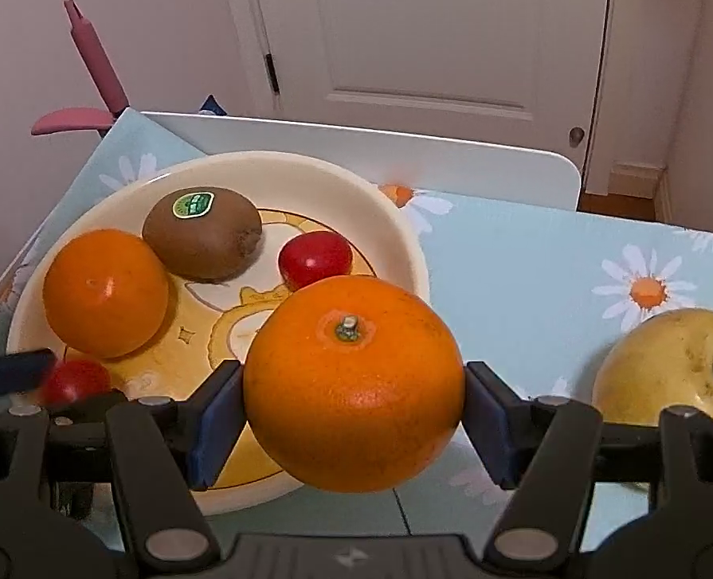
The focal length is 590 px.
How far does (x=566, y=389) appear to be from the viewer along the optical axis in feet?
0.810

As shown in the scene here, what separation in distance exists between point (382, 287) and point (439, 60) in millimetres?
1189

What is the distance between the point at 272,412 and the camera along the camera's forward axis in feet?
0.392

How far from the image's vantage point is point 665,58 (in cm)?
102.1

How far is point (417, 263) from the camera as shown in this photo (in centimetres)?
25.6

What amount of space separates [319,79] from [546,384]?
1224 millimetres

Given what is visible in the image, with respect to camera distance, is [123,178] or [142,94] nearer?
[123,178]

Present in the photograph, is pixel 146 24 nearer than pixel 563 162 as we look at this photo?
No

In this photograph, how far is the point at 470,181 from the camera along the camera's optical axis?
312 mm

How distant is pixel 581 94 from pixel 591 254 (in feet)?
3.340

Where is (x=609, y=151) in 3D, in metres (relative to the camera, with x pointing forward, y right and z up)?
(1.245, 0.581, 0.305)

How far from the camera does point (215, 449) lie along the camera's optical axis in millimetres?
107

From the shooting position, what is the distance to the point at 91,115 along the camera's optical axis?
504 millimetres

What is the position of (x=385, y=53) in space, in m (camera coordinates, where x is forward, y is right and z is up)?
(1.229, 0.064, 0.514)

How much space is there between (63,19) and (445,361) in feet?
2.996

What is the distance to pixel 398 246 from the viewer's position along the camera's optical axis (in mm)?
269

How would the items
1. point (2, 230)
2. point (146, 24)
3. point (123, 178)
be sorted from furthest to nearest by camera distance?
point (146, 24), point (2, 230), point (123, 178)

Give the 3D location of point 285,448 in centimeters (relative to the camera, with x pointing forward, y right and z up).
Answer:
(12.0, -1.5, -3.3)

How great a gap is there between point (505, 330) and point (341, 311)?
0.161m

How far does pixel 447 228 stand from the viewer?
310 millimetres

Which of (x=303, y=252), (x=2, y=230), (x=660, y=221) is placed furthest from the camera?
(x=660, y=221)

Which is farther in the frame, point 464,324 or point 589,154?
point 589,154

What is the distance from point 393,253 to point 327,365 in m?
0.160
